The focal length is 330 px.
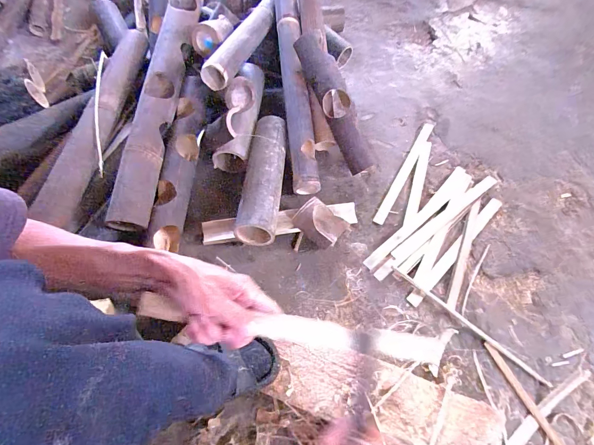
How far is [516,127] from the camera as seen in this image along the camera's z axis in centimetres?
87.7

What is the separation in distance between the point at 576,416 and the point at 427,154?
0.59 metres

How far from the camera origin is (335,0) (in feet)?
3.48

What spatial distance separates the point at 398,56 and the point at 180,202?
0.80 metres

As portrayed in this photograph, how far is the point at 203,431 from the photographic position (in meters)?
0.55

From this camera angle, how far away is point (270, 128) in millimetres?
777

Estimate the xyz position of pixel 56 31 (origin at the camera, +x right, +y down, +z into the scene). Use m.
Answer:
(-0.818, -0.650, 1.079)

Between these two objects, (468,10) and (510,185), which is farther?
(468,10)

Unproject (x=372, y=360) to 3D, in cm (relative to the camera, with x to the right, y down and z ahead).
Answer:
(13.0, 23.8, 57.1)

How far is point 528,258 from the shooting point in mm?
723

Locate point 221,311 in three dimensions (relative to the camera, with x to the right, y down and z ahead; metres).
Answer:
(-0.080, 0.094, 0.342)

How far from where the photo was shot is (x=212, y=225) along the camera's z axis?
2.349 feet

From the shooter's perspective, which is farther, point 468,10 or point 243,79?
point 468,10

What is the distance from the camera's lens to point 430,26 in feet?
3.54

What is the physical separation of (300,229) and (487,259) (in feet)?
1.34

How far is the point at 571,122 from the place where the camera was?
0.89 metres

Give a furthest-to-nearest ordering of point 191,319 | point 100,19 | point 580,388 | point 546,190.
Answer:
point 100,19, point 546,190, point 580,388, point 191,319

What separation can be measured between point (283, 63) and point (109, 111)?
0.43 meters

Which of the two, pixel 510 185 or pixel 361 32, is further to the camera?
pixel 361 32

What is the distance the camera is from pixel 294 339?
36.6 cm

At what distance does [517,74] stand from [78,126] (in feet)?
3.88

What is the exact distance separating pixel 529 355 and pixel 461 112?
2.054 feet

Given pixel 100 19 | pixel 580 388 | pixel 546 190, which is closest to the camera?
pixel 580 388
